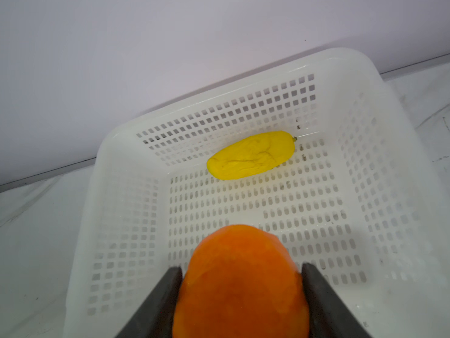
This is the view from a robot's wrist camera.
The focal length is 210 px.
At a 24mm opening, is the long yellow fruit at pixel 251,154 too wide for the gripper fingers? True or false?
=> True
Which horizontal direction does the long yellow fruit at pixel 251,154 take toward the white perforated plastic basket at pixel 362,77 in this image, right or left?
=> Right
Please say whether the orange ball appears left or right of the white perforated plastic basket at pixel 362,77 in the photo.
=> Left
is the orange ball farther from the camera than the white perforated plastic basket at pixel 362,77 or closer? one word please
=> Closer
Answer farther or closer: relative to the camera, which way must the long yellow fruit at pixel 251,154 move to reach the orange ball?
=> Closer
